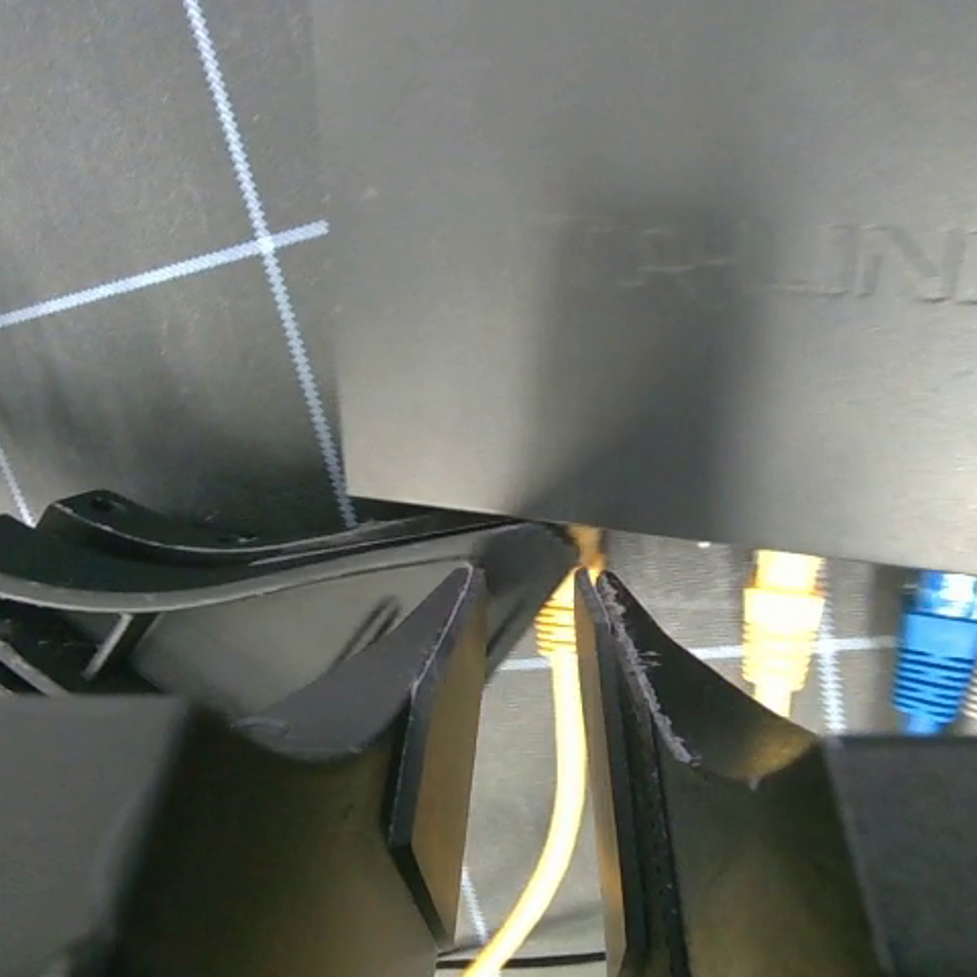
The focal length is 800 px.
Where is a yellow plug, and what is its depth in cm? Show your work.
Location: (782, 599)
Opposite edges: (744, 625), (814, 639)
Apparent size = sqrt((814 - 744)^2 + (639 - 625)^2) = 71 px
True size ≈ 1.4 cm
Distance from the camera = focal length * true size / apparent size = 800 * 1.4 / 71 = 15.8 cm
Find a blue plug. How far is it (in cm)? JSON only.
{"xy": [941, 636], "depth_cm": 14.5}
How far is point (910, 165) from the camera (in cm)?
11.1
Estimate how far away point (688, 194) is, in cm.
12.1
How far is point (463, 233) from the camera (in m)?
0.134
